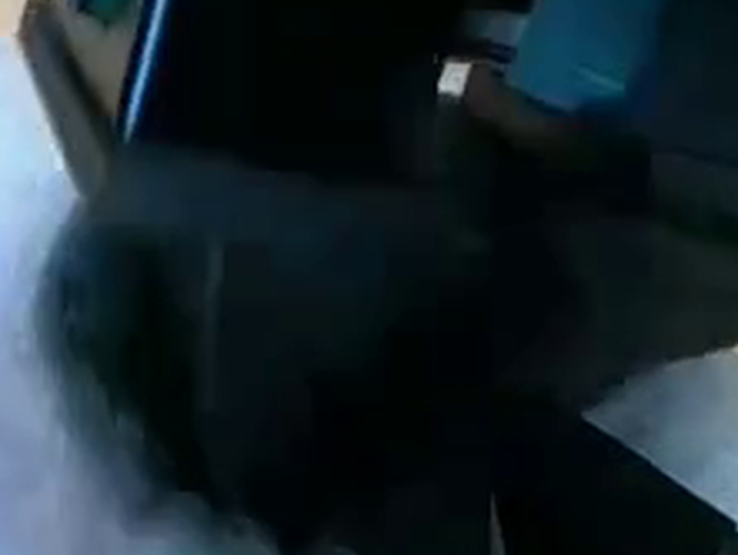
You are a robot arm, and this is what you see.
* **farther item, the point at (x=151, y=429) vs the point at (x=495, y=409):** The point at (x=151, y=429)
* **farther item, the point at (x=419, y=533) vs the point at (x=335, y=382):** The point at (x=335, y=382)
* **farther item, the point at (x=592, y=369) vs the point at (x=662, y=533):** The point at (x=592, y=369)
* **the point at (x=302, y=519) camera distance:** 4.2 inches
